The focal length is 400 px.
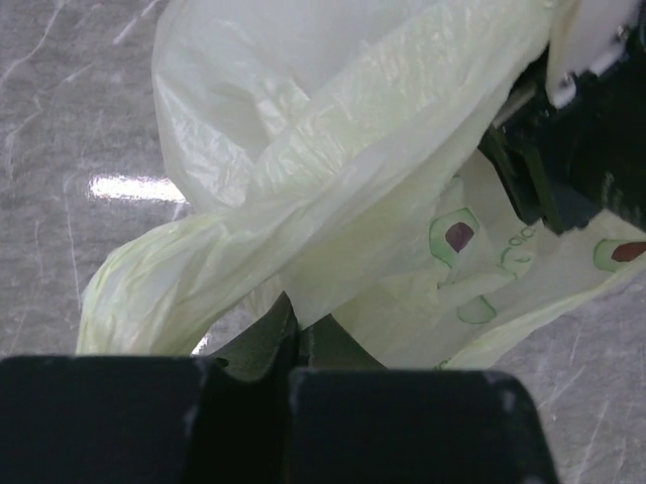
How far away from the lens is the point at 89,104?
28.7cm

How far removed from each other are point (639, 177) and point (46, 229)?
34.0 cm

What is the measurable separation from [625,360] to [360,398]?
432mm

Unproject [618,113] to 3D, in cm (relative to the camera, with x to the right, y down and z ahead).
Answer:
(10.1, -4.5, 13.2)

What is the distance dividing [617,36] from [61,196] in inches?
12.87

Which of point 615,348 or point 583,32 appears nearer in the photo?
point 583,32

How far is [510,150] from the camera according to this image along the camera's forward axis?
0.510ft

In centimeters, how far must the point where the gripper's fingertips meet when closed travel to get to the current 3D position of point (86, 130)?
23.8

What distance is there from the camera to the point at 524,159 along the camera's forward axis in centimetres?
16.3

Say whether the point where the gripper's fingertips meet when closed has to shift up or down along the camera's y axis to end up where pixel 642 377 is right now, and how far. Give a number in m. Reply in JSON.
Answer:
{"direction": "down", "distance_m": 0.104}

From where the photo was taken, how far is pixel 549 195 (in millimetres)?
158

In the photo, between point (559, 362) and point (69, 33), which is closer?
point (69, 33)

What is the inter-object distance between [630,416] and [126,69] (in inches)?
20.34

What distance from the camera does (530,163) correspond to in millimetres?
149

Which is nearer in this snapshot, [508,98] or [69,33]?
[508,98]

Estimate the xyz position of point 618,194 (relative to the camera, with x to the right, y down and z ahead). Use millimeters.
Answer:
(104, -18, 137)

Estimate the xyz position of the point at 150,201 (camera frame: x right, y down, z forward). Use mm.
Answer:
(-127, -32, 293)

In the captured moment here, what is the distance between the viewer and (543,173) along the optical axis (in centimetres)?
14.9

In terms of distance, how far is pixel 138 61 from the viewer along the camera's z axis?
291mm

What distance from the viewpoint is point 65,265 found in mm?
285

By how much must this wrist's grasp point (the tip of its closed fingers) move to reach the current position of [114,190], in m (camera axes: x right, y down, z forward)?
(-0.147, -0.058, 0.140)

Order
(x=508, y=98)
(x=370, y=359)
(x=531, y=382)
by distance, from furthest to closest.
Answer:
(x=531, y=382), (x=508, y=98), (x=370, y=359)

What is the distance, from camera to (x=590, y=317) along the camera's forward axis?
0.348 metres

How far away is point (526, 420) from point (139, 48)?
1.121ft

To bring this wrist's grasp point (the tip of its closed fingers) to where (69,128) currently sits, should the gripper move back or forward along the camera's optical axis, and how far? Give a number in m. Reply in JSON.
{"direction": "forward", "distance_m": 0.135}

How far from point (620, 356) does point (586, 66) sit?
33.2 cm

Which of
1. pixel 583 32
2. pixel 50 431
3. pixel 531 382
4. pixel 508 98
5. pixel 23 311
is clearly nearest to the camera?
pixel 50 431
